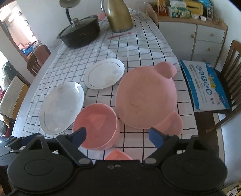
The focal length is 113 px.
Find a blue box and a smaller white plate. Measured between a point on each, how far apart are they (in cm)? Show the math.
Blue box: pixel (205, 84), depth ≈ 58.1 cm
Smaller white plate: pixel (103, 74), depth ≈ 40.5 cm
Difference in the image plane ≈ 63.7 cm
Depth difference = 58.1 − 40.5 = 17.6 cm
Straight-line distance = √(difference in the image plane² + depth difference²) = √(63.7² + 17.6²) = 66.1 cm
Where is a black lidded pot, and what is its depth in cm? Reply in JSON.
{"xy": [79, 32], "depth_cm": 49.6}
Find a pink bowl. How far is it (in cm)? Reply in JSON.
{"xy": [96, 123], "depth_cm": 30.1}
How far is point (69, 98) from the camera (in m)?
0.375
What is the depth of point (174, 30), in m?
0.575
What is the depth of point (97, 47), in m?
0.539
